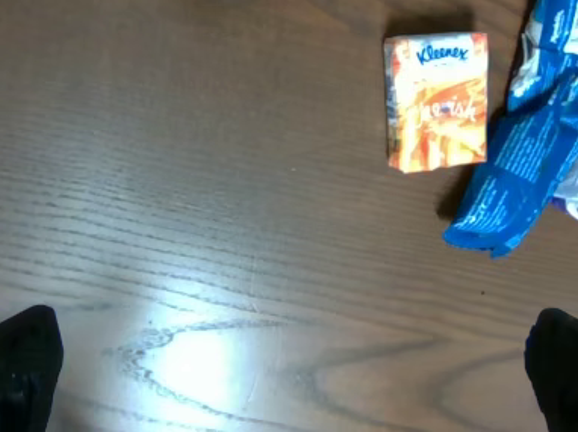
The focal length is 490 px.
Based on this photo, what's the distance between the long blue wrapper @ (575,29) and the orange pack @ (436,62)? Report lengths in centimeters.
8.3 cm.
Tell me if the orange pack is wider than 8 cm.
No.
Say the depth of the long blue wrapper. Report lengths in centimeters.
26.8 cm.
